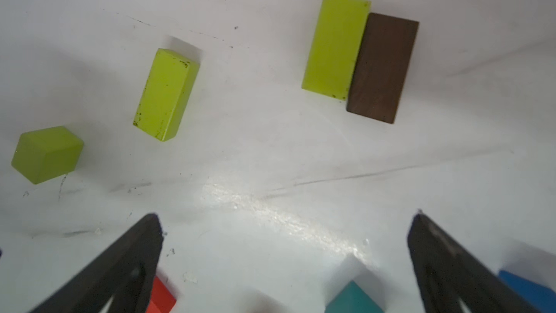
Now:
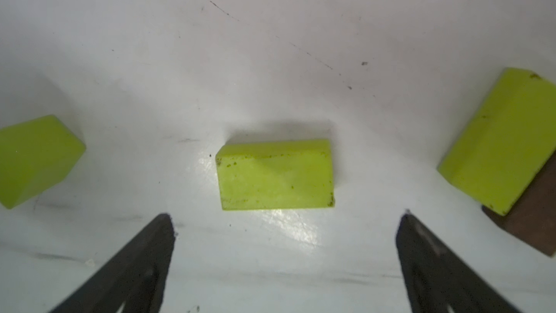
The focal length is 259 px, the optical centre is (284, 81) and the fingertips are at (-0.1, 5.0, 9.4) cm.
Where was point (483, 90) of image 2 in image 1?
[316, 19]
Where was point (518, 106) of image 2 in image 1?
[324, 18]
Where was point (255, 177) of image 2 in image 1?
[180, 119]
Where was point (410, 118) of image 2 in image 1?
[275, 55]
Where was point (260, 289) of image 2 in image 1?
[211, 221]
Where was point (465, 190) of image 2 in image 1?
[317, 90]
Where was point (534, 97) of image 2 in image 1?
[332, 9]
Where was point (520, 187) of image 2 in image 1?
[349, 75]
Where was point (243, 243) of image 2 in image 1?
[192, 185]
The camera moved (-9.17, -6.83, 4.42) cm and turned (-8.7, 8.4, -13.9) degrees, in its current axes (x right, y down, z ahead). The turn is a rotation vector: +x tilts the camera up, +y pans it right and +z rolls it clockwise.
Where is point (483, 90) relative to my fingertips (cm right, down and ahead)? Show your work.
Match in image 1: (316, 19)
Lens distortion: small
Corrected for the turn = (316, 19) rotated by (8.7, -8.4, 13.9) degrees = (298, -18)
Disparity in x = 298 - 483 = -185 px
Pixels from centre = 298 - 284 = 14 px
Depth = (focal length * move right - pixels from centre * move ahead) / disparity = (259 * (-9.17) - 14 * 4.42) / (-185) = (-2375.03 - 61.88) / (-185) = -2436.91 / (-185) = 13.2 cm
Right of the camera = (x - centre x) * depth / focal length = (483 - 284) * 13.2 / 259 = 10.1 cm
Down from the camera = (y - centre y) * depth / focal length = (90 - 81) * 13.2 / 259 = 0.5 cm
Offset = (right, down, depth) - fingertips = (10.1, 0.5, 13.2) - (-0.1, 5.0, 9.4) = (10.2, -4.5, 3.8) cm
If I closed now, would that point be between the fingertips? no
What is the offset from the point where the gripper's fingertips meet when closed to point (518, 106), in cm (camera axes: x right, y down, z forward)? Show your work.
Match in image 1: (324, 18)
Lens distortion: small
Corrected for the turn = (324, 18) rotated by (8.7, -8.4, 13.9) degrees = (306, -16)
Disparity in x = 306 - 518 = -212 px
Pixels from centre = 306 - 284 = 22 px
Depth = (focal length * move right - pixels from centre * move ahead) / disparity = (259 * (-9.17) - 22 * 4.42) / (-212) = (-2375.03 - 97.24) / (-212) = -2472.27 / (-212) = 11.7 cm
Right of the camera = (x - centre x) * depth / focal length = (518 - 284) * 11.7 / 259 = 10.6 cm
Down from the camera = (y - centre y) * depth / focal length = (106 - 81) * 11.7 / 259 = 1.1 cm
Offset = (right, down, depth) - fingertips = (10.6, 1.1, 11.7) - (-0.1, 5.0, 9.4) = (10.7, -3.9, 2.3) cm
If I closed now, would that point be between the fingertips? no
